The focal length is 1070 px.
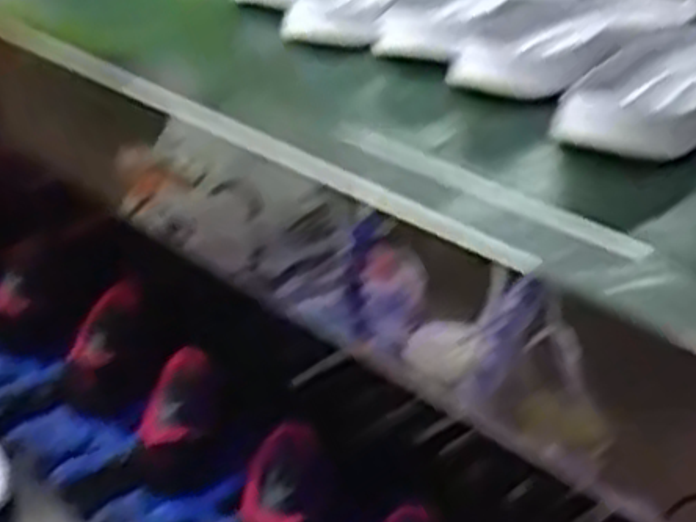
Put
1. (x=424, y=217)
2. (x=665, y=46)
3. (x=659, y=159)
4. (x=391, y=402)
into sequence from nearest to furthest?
(x=424, y=217) < (x=659, y=159) < (x=665, y=46) < (x=391, y=402)

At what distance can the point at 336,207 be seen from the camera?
110.2 centimetres

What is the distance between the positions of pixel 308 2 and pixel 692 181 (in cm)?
30.7

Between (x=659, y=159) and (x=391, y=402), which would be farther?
(x=391, y=402)

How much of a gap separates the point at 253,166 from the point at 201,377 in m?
0.348

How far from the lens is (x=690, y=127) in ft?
1.767

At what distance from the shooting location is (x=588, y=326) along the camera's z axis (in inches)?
39.67

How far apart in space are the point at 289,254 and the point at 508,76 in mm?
554

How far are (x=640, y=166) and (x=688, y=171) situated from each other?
0.075ft

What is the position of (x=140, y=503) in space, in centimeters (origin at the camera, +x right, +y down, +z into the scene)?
(-17.0, 19.9, 86.5)

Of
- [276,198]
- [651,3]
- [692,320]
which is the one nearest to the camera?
[692,320]

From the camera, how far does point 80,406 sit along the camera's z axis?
0.941 m

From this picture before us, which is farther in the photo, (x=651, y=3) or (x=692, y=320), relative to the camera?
(x=651, y=3)

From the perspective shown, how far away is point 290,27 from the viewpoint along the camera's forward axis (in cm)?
70.4

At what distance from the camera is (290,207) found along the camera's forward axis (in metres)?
1.146

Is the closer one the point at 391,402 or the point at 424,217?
the point at 424,217

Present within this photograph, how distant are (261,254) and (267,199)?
0.060m

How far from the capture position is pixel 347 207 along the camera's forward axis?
1.087 m

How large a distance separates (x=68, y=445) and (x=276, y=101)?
1.284ft

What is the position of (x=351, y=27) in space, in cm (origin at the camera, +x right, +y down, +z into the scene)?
(0.2, -14.9, 68.8)

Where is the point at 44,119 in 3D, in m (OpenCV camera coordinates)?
(-0.451, -0.209, 1.586)

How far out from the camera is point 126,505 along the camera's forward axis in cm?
86.5

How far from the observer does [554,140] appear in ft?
1.784
